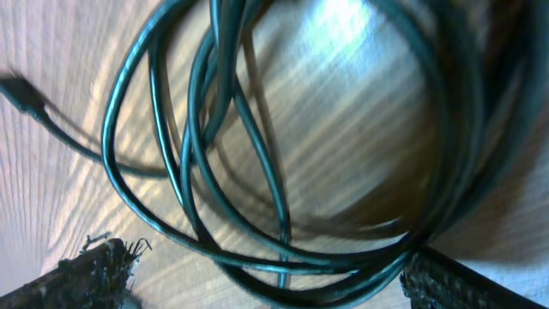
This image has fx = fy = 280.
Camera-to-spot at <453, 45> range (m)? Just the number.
0.066
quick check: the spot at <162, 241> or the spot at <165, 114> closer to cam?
spot at <165, 114>
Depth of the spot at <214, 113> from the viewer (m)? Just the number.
0.101
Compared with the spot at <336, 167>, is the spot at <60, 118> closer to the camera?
No.
